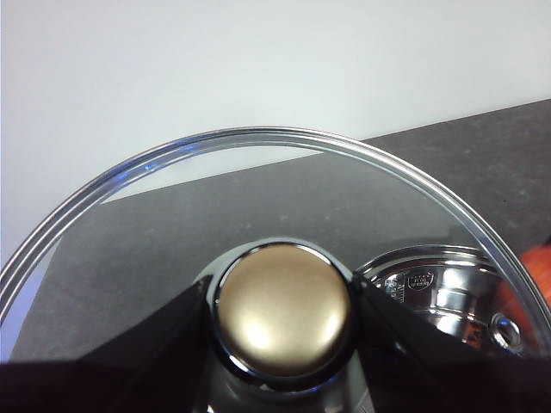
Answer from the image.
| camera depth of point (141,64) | 0.700 meters |
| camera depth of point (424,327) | 0.093 meters |
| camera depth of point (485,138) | 0.832 meters |
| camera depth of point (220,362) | 0.102 meters |
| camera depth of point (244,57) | 0.721 meters |
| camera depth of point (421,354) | 0.080 meters |
